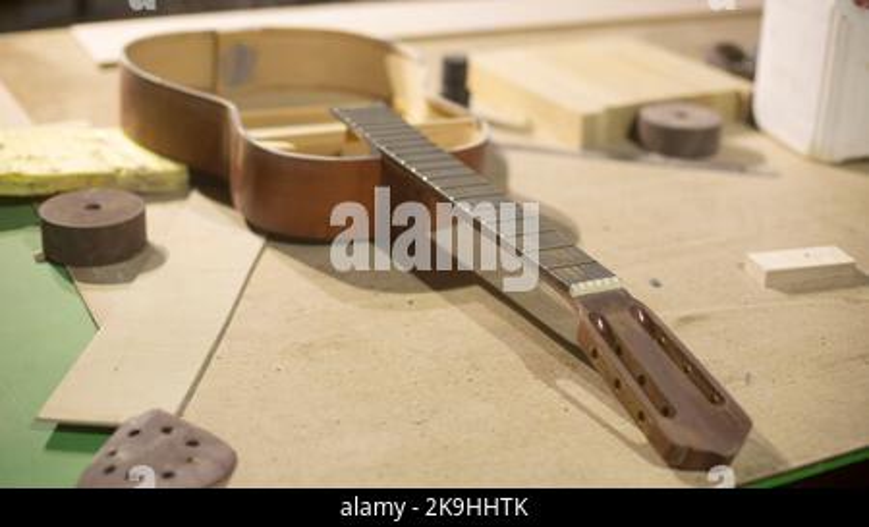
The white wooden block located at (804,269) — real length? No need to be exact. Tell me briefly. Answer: I'd put the white wooden block located at (804,269) at 12 cm.
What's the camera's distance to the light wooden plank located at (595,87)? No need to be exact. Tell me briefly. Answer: The depth is 235 cm.
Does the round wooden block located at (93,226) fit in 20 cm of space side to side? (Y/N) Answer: Y
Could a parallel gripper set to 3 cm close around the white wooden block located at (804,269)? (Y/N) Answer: N
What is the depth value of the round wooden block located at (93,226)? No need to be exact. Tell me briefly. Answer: It's about 183 cm away.
